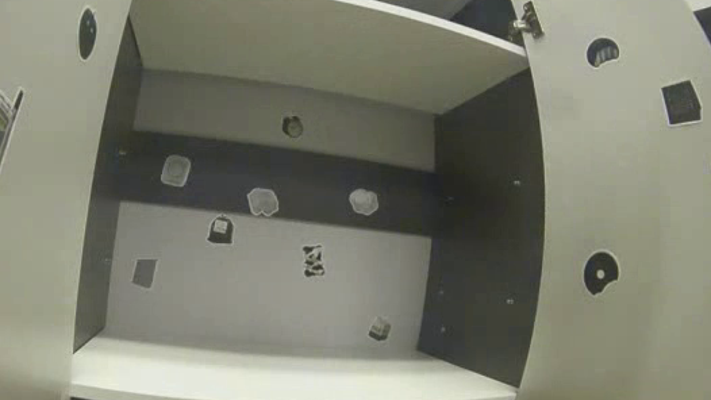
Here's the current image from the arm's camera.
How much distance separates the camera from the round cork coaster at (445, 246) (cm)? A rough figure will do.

Not in view

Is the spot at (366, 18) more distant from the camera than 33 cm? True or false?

True

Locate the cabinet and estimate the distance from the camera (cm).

(287, 188), 63 cm

